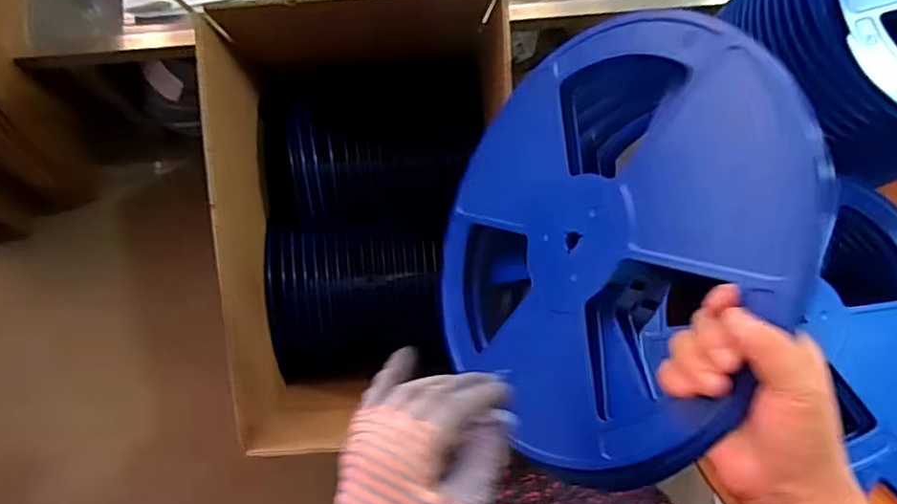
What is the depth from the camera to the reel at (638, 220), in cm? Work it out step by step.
Edge pixels: (638, 12), (638, 486)
Actual size across the view ≈ 35.5 cm
Size in pixels = 486 - 12 = 474 px
Focal length ≈ 610 px
Depth = focal length * actual size / size in pixels = 610 * 35.5 / 474 = 45.7 cm
